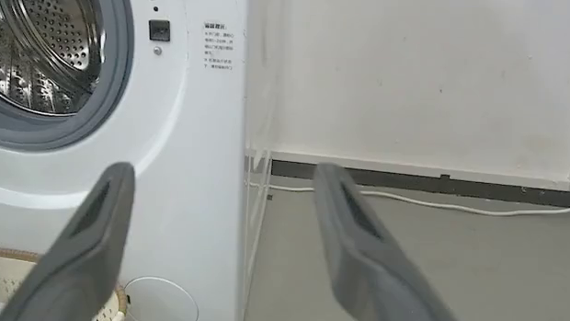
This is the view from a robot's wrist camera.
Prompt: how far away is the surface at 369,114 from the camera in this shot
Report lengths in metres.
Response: Approx. 1.029 metres.

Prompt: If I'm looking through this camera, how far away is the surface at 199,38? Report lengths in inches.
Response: Approx. 17.2 inches.

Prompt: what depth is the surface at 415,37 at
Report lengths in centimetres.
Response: Approx. 94.9 centimetres.

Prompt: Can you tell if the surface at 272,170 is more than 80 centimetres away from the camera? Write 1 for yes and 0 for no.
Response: 1

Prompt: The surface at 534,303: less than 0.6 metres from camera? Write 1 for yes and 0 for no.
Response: 0

